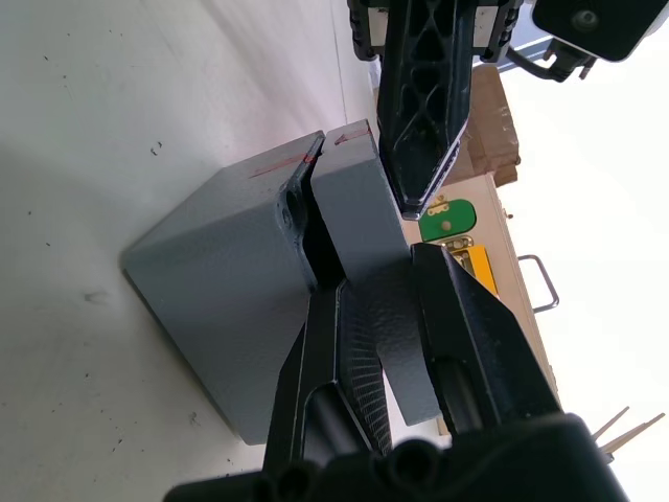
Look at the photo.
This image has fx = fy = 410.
(1) i need the depth for the spot at (202, 186)
Solution: Maybe 135 mm.
(2) How distant is the spot at (253, 237) from the spot at (41, 276)?
Solution: About 41 mm, straight-line.
(3) Tell me how far it is between the spot at (201, 86) and the spot at (462, 20).
Solution: Just about 96 mm.
